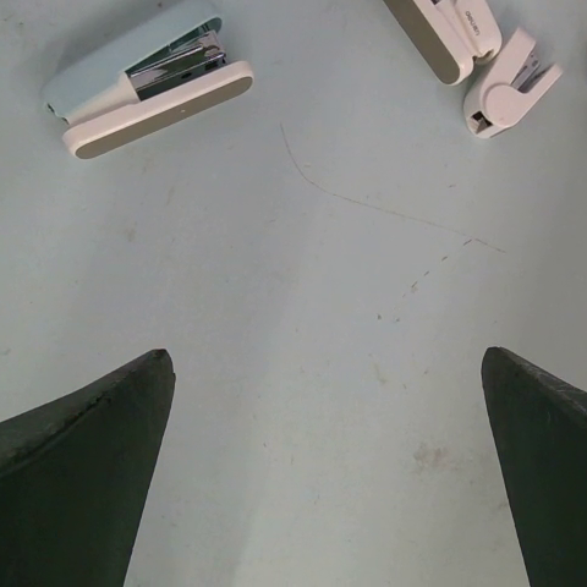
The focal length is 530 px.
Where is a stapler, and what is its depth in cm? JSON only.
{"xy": [160, 73], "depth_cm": 27.2}
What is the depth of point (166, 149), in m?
0.297
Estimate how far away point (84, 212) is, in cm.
28.9
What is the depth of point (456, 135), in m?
0.338
